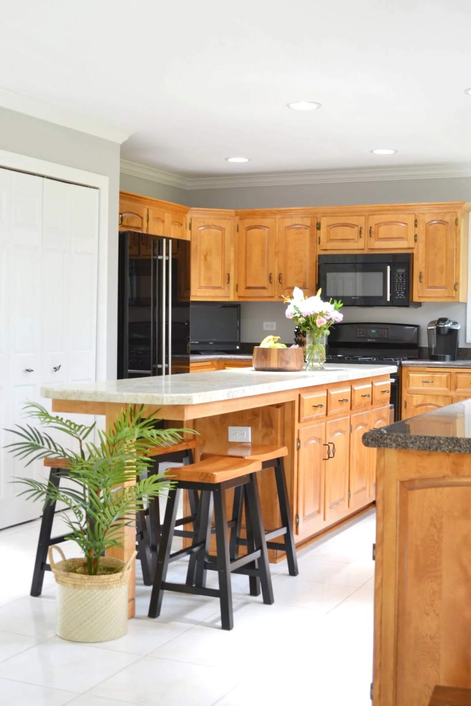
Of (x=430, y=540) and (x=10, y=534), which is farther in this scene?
(x=10, y=534)

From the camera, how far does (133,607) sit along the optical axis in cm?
313

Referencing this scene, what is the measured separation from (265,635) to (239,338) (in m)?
4.65

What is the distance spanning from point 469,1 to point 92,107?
95.2 inches

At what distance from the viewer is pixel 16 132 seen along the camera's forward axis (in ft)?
15.0

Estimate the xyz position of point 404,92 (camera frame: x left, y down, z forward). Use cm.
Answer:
(-94, -145, 447)

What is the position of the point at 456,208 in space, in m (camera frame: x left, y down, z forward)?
(-1.76, -1.15, 6.38)

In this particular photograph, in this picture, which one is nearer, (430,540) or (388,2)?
(430,540)

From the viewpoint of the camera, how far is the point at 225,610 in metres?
2.97

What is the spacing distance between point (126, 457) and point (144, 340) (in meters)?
2.87

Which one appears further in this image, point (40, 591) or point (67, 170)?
point (67, 170)

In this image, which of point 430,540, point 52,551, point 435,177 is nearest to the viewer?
point 430,540

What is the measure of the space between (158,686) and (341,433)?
7.34 ft

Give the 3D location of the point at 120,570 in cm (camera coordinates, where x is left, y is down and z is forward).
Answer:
(42, 79, 292)

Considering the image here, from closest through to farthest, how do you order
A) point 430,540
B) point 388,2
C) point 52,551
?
1. point 430,540
2. point 388,2
3. point 52,551

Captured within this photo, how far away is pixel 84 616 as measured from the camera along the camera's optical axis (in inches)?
111

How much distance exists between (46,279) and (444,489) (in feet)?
11.1

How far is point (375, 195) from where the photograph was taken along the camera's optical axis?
696cm

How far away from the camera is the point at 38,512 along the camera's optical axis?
4.80 m

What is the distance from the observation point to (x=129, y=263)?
5.57m

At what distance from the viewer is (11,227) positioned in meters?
4.52

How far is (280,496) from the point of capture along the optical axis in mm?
3594

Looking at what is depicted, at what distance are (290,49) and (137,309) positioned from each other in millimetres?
2305
